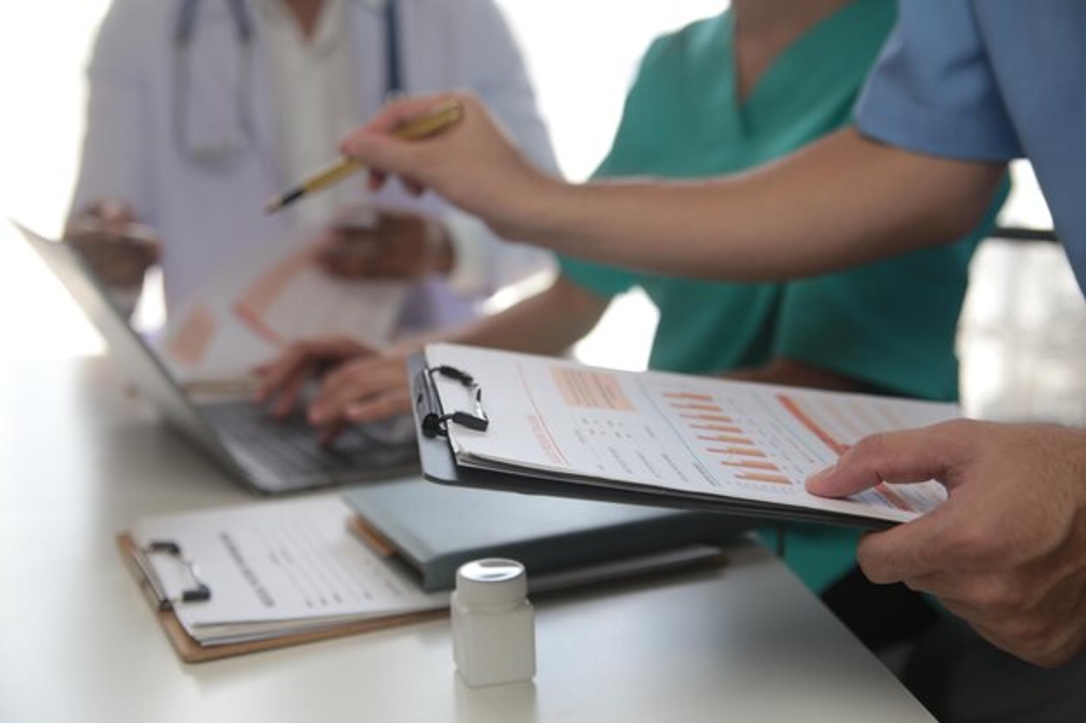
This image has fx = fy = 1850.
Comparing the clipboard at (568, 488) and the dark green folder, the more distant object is the dark green folder.
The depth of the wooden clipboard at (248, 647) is 97cm.
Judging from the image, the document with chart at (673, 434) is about 27cm long.
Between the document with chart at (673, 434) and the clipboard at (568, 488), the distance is 10cm.
